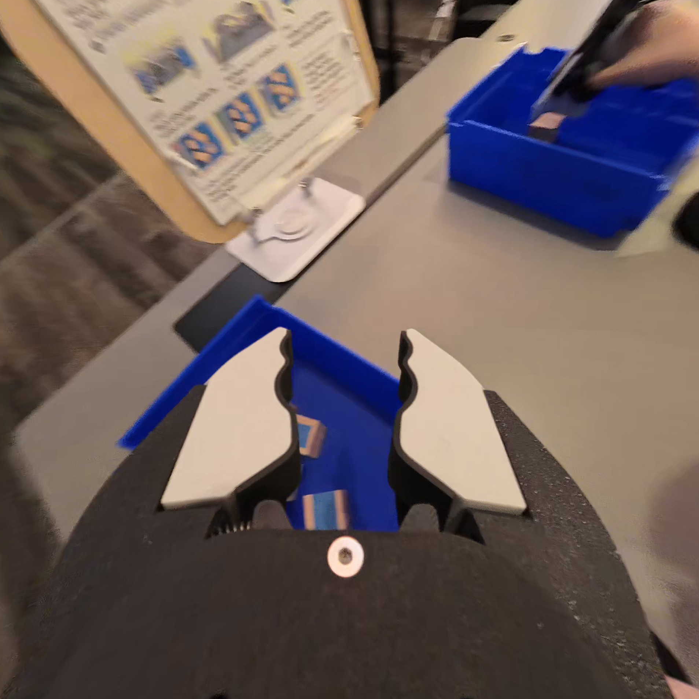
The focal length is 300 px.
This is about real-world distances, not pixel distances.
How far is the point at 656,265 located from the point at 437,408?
1.637ft

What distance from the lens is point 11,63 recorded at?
3.77 metres

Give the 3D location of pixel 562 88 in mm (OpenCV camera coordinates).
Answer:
(283, -346, 393)

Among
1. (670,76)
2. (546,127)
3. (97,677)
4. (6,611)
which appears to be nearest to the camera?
(97,677)

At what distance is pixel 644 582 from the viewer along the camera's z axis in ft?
0.86

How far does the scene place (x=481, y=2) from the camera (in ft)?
3.40

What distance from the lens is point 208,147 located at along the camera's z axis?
1.028ft

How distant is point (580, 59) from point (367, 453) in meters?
0.55

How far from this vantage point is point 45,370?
4.854 feet

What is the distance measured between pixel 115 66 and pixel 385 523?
0.49 m

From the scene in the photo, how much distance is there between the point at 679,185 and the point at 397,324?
468mm

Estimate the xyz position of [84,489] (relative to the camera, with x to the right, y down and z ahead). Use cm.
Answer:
(-34.9, 18.7, 39.0)

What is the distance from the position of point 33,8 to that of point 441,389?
0.40m

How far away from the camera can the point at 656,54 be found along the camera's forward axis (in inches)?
12.45

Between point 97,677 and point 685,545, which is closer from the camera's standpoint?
point 97,677

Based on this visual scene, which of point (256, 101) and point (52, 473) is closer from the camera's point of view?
point (256, 101)

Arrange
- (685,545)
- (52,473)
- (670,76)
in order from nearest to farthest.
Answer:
(685,545) < (670,76) < (52,473)

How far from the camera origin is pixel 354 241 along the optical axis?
49.5cm

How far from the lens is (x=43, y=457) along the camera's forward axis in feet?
1.38

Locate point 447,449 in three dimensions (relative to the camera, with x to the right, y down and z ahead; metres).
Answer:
(0.024, 0.025, 0.073)

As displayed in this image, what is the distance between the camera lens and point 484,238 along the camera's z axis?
0.45 m

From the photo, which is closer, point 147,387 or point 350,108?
point 350,108

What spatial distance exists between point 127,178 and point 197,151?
2.51 metres
